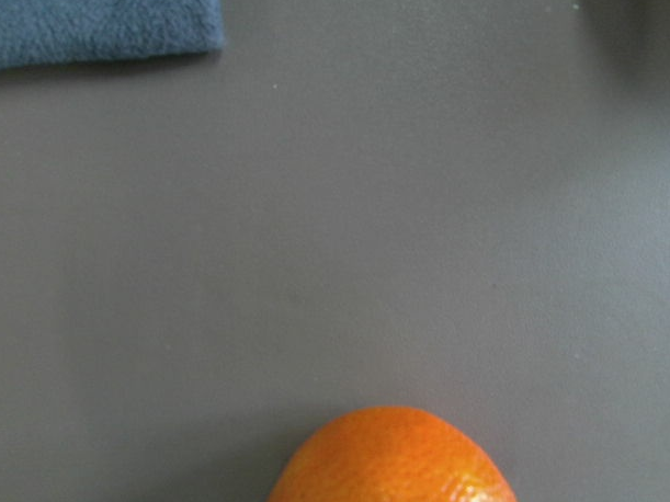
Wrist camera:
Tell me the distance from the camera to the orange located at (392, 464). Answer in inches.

4.9 in

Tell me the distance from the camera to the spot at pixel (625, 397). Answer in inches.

6.7 in

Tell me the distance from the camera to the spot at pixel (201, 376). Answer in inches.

6.5 in

